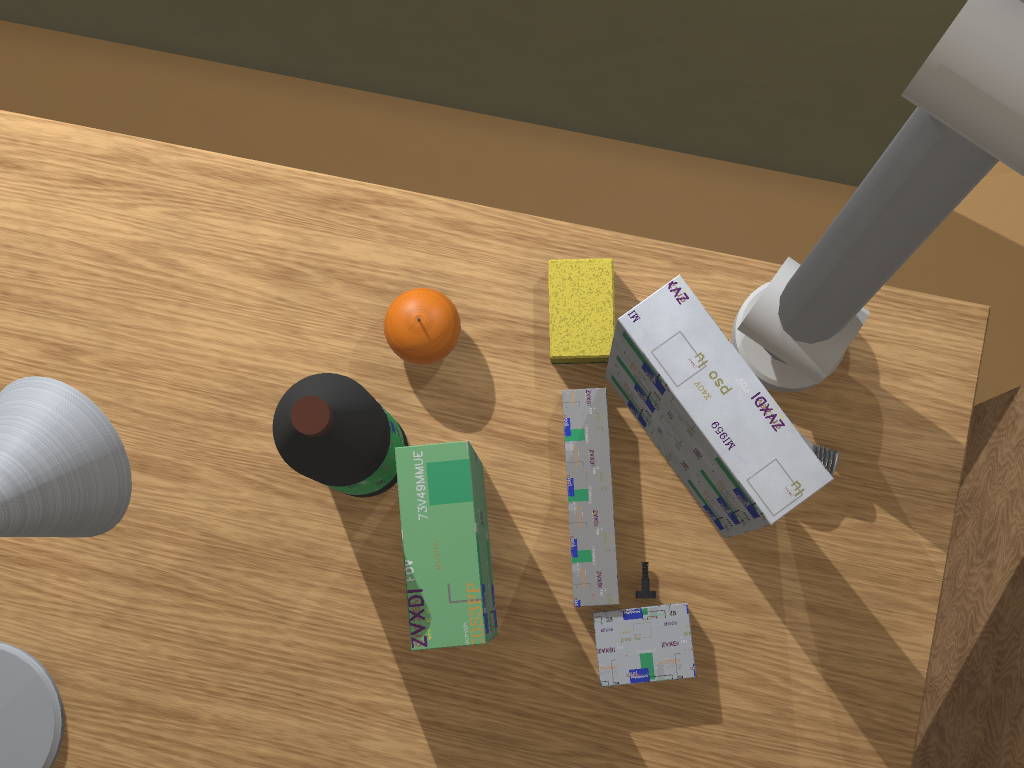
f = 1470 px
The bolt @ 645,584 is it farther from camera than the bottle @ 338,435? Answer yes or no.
yes
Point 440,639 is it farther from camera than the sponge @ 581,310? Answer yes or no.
no
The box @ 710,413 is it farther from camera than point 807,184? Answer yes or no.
no
